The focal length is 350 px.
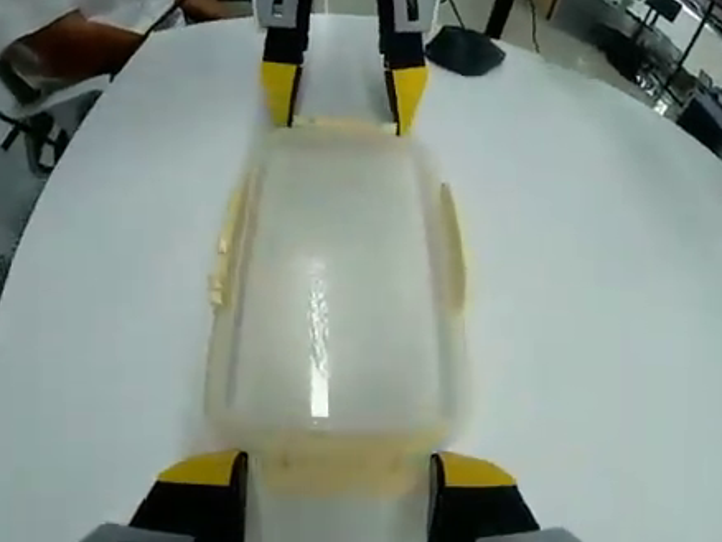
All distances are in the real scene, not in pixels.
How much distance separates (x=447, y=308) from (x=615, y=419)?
0.128 metres

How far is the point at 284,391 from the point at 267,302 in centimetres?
4.2

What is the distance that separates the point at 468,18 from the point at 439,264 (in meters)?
2.966

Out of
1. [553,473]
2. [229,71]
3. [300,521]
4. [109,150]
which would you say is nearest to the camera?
[300,521]

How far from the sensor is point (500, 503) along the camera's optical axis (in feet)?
0.230

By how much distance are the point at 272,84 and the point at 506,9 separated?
2.074 feet

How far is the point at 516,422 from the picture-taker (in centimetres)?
14.4

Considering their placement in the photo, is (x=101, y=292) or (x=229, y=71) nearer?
(x=101, y=292)

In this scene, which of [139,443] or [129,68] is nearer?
[139,443]

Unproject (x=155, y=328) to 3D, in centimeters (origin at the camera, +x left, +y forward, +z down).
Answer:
(9.6, 14.2, 2.7)

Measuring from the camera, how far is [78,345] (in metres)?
0.130

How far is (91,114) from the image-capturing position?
212 millimetres

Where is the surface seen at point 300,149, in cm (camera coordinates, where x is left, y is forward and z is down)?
(3.6, 20.3, -7.5)

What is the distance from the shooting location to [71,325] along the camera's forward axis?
0.134 m

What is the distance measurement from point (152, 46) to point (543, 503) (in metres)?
0.503

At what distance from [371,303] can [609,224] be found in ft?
0.678

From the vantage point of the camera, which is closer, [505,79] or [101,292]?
[101,292]

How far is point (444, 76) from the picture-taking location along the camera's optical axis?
279 millimetres

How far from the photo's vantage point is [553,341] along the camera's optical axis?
0.548 feet

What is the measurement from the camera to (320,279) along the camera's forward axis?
0.162 metres

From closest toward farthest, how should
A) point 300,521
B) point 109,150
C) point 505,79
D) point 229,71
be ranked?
1. point 300,521
2. point 109,150
3. point 229,71
4. point 505,79

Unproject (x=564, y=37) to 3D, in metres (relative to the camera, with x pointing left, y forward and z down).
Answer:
(-2.301, 2.689, -2.569)

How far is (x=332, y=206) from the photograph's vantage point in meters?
0.184
